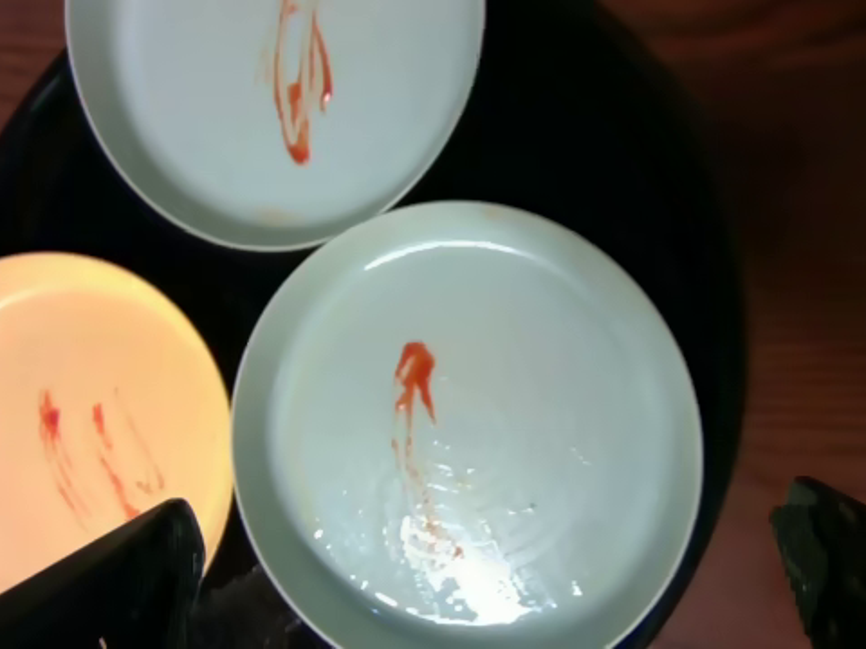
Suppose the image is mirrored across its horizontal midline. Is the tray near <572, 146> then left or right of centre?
right
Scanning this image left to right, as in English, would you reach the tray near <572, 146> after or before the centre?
after
